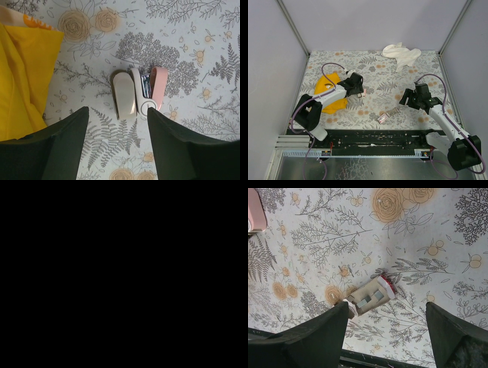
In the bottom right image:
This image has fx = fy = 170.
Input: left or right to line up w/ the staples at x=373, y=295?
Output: Left.
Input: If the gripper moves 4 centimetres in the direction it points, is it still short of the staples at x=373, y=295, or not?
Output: Yes.
